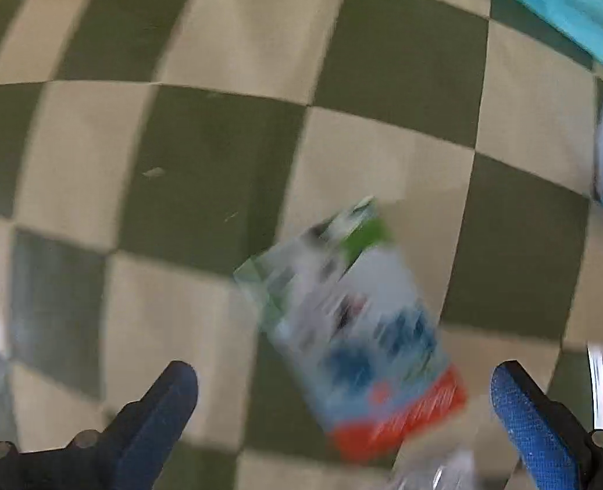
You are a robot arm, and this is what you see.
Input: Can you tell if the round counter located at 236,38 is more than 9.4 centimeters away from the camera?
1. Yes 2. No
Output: 1
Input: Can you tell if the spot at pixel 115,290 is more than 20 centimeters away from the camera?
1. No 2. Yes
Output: 1
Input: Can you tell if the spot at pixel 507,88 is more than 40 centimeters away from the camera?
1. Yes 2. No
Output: 2
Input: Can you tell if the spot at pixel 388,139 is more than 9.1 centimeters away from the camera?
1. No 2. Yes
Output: 2
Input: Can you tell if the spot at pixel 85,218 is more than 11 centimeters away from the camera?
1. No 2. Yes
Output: 2
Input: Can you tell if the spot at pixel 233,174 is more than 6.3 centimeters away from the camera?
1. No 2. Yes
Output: 2
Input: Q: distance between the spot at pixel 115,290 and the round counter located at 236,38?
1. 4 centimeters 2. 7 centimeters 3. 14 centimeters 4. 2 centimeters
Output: 3
